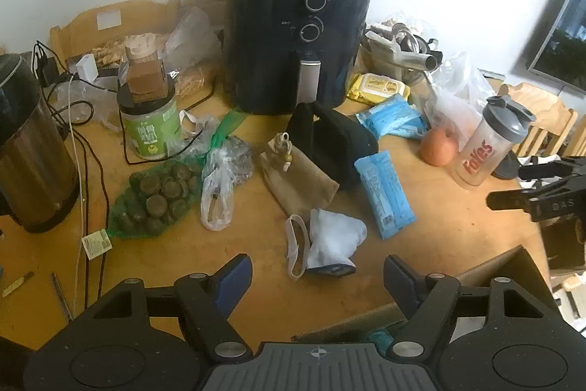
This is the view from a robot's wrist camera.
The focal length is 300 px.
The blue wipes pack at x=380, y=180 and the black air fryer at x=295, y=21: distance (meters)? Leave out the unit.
0.270
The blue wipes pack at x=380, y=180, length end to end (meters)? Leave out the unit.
0.120
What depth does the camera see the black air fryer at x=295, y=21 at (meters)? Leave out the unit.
0.395
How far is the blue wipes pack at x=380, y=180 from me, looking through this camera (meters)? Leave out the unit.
0.439
